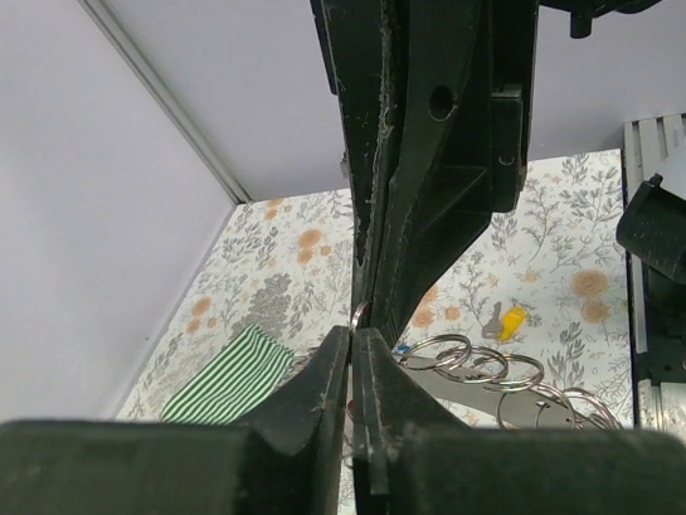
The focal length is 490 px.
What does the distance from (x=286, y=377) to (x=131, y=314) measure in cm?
81.4

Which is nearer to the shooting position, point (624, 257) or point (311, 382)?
point (311, 382)

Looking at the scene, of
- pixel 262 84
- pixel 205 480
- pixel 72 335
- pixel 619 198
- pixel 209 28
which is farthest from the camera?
pixel 262 84

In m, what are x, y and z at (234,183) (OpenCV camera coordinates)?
(-0.226, -0.155, 1.039)

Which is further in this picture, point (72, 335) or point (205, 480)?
point (72, 335)

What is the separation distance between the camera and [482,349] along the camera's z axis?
1.770ft

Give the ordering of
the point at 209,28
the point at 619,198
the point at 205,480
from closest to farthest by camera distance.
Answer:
the point at 205,480
the point at 619,198
the point at 209,28

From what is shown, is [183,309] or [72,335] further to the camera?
[183,309]

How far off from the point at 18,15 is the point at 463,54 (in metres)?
0.801

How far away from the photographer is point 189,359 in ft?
2.531

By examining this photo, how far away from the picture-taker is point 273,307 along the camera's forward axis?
76.5cm

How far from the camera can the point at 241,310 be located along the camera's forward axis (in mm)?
796

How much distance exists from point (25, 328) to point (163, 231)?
28.5cm

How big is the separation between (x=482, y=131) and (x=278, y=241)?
727mm

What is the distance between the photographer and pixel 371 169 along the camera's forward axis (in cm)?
15.7

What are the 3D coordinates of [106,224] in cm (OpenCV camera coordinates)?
(-38.3, -5.3, 80.5)

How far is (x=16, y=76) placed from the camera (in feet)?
2.302

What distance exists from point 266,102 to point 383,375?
835 millimetres

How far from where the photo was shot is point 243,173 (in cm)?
102.5

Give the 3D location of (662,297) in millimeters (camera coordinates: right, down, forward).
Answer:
(317, 40, 469)

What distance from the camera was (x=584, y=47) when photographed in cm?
64.7

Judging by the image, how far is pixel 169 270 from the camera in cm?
90.7

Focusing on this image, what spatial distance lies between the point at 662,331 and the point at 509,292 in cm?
17.2
